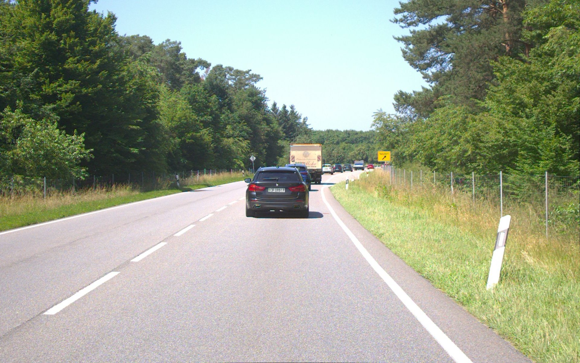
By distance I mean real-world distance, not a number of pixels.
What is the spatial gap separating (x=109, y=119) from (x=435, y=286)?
155 ft

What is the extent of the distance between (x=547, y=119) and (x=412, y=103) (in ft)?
78.1

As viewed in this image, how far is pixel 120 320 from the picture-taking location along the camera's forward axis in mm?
10019

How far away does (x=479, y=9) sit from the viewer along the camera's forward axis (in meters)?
57.8

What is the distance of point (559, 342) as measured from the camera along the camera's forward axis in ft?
27.5

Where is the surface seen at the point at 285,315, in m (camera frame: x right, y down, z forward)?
(-0.03, 1.38, 10.51)

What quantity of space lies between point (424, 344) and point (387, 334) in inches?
25.0

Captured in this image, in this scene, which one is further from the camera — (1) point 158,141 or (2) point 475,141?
(1) point 158,141

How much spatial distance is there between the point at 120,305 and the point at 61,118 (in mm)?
42053

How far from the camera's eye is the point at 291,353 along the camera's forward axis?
8.48m

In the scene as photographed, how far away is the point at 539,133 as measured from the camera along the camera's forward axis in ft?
117

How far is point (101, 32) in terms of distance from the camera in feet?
190

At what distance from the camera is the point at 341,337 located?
9.36 meters

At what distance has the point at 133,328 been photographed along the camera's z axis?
9.64 m

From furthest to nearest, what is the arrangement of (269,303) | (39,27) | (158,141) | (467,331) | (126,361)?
(158,141) > (39,27) > (269,303) > (467,331) > (126,361)

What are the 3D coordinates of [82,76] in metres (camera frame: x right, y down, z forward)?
(-11.69, -5.74, 58.78)

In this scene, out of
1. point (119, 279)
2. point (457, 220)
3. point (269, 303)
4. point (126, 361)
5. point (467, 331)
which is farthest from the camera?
point (457, 220)

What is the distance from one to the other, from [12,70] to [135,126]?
731cm

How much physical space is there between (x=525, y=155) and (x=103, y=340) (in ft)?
117

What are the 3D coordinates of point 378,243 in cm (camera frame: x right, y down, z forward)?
(177, 126, 2021)

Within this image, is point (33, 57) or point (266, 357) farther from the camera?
point (33, 57)

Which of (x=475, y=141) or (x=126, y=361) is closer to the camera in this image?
(x=126, y=361)

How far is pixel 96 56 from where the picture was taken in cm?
5617
